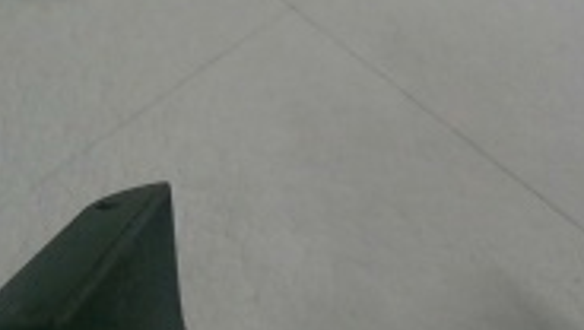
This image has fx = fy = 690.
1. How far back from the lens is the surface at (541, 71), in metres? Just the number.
0.151
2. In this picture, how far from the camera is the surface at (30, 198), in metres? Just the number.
0.140
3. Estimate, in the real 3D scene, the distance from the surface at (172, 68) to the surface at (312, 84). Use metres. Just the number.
0.031
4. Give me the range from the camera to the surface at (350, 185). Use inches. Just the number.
5.4
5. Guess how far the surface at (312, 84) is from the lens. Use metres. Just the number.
0.152
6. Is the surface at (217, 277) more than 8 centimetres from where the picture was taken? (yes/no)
yes
